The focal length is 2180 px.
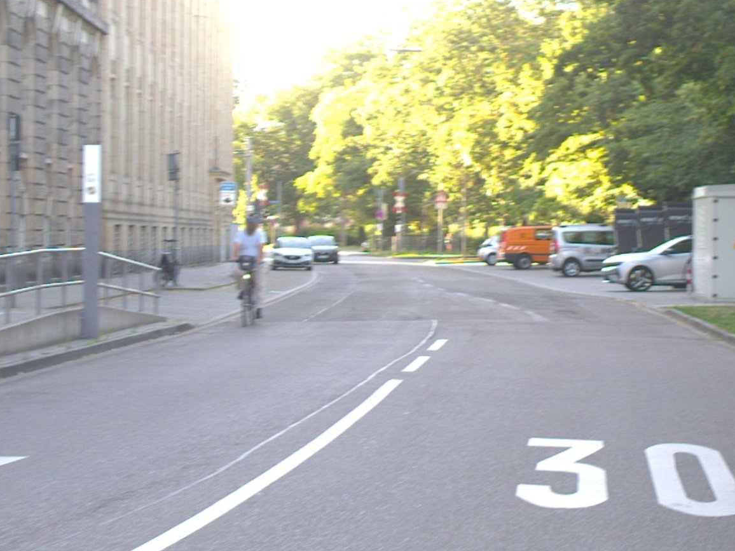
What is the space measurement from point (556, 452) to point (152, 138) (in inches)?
2050

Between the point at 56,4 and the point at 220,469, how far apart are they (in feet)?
120

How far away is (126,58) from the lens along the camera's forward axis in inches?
2356

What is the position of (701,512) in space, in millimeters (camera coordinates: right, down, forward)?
(1843, 1299, 12123)

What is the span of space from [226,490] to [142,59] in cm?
5197

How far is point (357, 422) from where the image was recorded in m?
16.5

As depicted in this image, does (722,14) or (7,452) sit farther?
(722,14)

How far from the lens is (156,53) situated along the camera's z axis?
226 feet

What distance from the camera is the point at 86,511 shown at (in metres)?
11.3

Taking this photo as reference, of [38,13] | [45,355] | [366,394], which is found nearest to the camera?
[366,394]

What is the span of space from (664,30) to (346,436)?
34.7 metres

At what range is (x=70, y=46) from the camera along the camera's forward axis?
170 ft

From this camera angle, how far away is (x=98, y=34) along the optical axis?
55.1 meters

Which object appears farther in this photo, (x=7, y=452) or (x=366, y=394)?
(x=366, y=394)

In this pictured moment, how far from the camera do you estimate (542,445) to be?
609 inches

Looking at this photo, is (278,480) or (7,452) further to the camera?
(7,452)

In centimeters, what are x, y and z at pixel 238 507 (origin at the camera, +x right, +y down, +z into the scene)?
(-69, 122, 1157)

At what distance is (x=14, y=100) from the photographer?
44.8 m

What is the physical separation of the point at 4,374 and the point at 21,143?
24.3m

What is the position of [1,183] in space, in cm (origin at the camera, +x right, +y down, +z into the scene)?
(-707, -177, 4188)

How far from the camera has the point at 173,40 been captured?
7252cm

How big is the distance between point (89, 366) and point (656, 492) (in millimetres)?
11443

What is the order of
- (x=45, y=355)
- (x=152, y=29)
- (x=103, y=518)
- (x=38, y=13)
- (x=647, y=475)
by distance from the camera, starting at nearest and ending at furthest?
(x=103, y=518) < (x=647, y=475) < (x=45, y=355) < (x=38, y=13) < (x=152, y=29)
